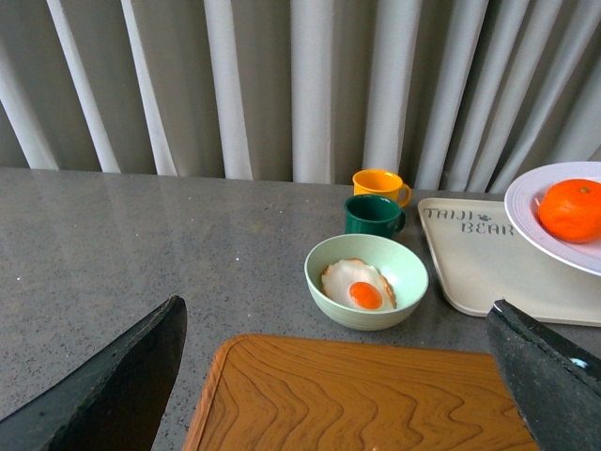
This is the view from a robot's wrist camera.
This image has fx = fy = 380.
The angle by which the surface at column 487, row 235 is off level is 1 degree.
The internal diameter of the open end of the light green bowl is 127 mm.
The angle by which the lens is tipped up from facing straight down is 58 degrees.
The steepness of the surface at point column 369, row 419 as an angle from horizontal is 1 degree.
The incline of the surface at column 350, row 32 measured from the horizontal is 84 degrees.
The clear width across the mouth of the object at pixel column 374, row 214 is 67 mm.
